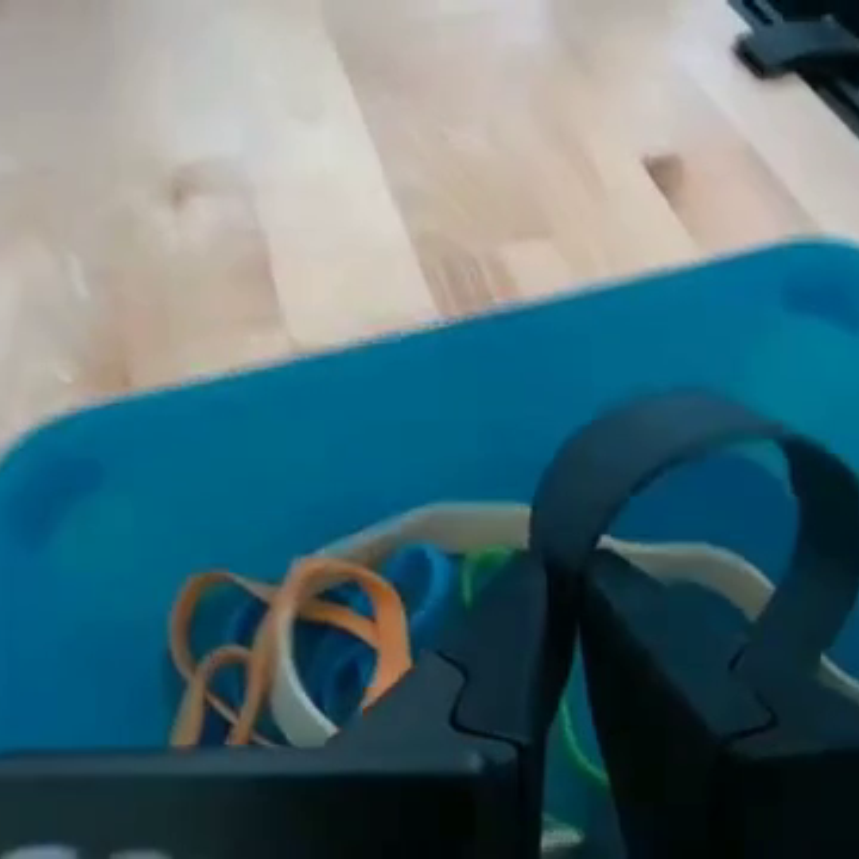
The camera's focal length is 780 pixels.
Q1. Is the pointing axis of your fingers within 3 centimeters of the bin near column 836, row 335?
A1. No.

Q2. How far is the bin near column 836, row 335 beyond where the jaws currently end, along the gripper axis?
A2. 0.075 meters.

